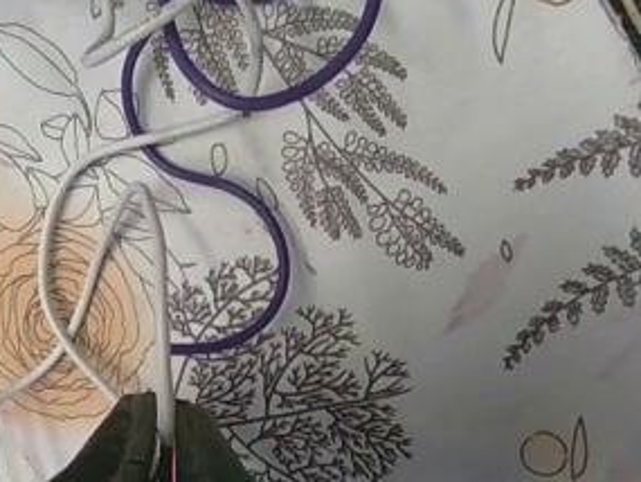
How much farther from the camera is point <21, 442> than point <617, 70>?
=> 3.1 cm
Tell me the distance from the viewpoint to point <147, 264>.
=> 15.7 cm
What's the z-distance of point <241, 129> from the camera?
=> 15.0 cm
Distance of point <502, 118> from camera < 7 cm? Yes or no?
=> No
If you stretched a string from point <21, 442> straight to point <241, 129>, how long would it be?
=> 7.7 cm
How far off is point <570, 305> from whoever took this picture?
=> 14.3 cm
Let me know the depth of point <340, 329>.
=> 15.1 cm
